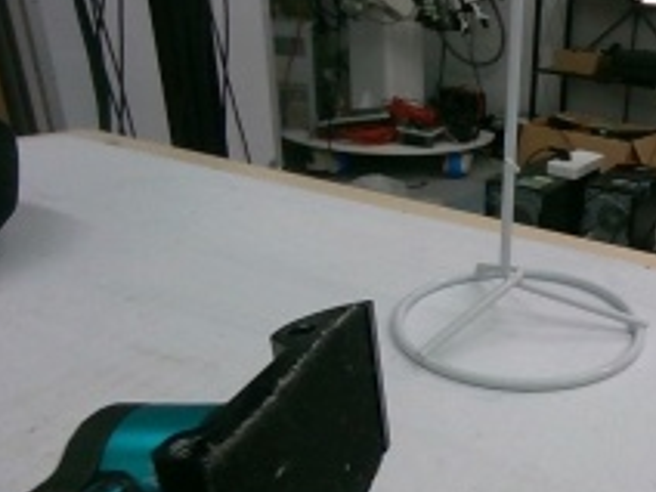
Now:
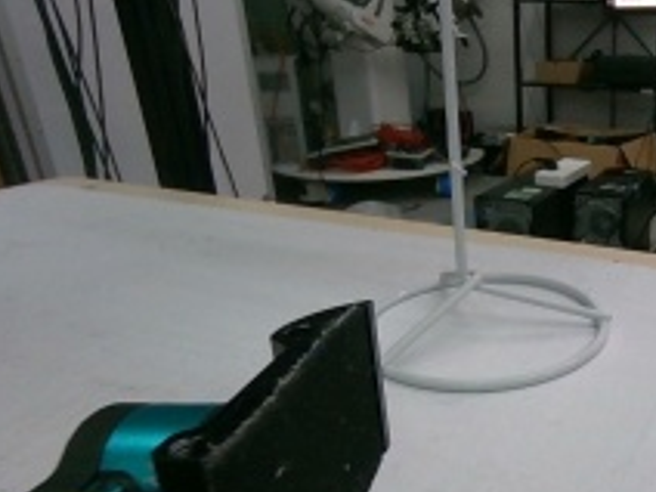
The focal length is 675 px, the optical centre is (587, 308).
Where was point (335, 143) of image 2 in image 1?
[346, 114]
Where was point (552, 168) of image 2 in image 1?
[565, 159]
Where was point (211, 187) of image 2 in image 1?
[224, 149]
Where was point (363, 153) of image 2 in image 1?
[374, 126]
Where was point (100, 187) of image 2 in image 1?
[124, 143]
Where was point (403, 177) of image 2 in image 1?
[412, 154]
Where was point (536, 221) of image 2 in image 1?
[545, 210]
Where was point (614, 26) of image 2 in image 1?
[635, 20]
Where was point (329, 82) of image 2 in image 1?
[345, 51]
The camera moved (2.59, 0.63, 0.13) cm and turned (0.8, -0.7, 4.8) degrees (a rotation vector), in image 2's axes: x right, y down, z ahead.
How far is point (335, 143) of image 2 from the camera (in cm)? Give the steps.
Same point in image 1: (346, 114)
Lens distortion: small
Corrected for the turn = (346, 114) rotated by (-0.8, 0.7, -4.8) degrees = (341, 145)
Parallax in x = 341 - 335 = 6 px, too small to triangulate
Depth ≈ 299.3 cm
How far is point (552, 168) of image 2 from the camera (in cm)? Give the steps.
Same point in image 1: (565, 159)
Lens distortion: small
Corrected for the turn = (565, 159) rotated by (-0.8, 0.7, -4.8) degrees = (561, 171)
Parallax in x = 561 - 552 = 9 px, too small to triangulate
Depth ≈ 187.9 cm
